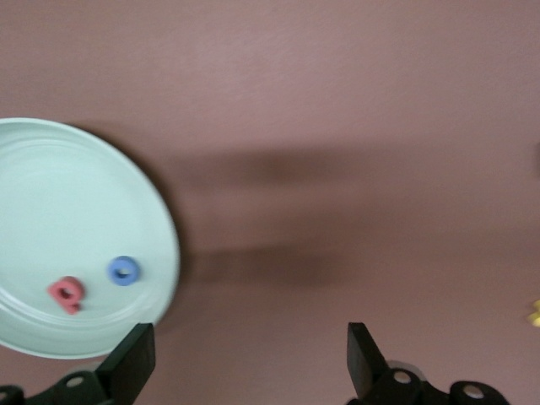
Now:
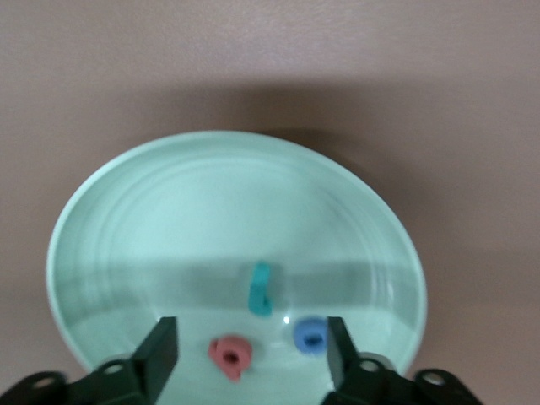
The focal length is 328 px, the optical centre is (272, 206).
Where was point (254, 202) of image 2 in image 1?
[64, 171]
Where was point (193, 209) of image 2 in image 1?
[24, 179]
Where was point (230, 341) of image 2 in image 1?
[65, 282]
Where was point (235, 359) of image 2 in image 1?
[70, 296]
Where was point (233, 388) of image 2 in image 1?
[72, 321]
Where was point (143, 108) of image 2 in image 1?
out of view
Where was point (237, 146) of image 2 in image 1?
[36, 131]
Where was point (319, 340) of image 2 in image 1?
[128, 274]
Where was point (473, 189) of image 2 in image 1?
[206, 155]
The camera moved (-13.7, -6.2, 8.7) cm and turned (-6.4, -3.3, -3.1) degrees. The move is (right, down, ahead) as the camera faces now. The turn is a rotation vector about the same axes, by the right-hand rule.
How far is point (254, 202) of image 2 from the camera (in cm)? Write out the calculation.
Match in image 1: (64, 171)
Lens distortion: small
With the camera's turn undone = (64, 171) rotated by (6.4, 3.3, 3.1) degrees = (89, 125)
Shift in x = 89 - 254 = -165 px
Pixels from centre = 89 - 272 = -183 px
Depth = (focal length · move right - pixels from centre · move ahead) / shift = (328 · (-13.7) - (-183) · 8.7) / (-165) = (-4493.6 - (-1592.1)) / (-165) = -2901.5 / (-165) = 17.6 cm
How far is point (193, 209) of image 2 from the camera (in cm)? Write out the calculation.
Match in image 1: (24, 179)
Lens distortion: small
With the camera's turn undone = (24, 179) rotated by (6.4, 3.3, 3.1) degrees = (51, 131)
Shift in x = 51 - 193 = -142 px
Pixels from centre = 51 - 272 = -221 px
Depth = (focal length · move right - pixels from centre · move ahead) / shift = (328 · (-13.7) - (-221) · 8.7) / (-142) = (-4493.6 - (-1922.7)) / (-142) = -2570.9 / (-142) = 18.1 cm
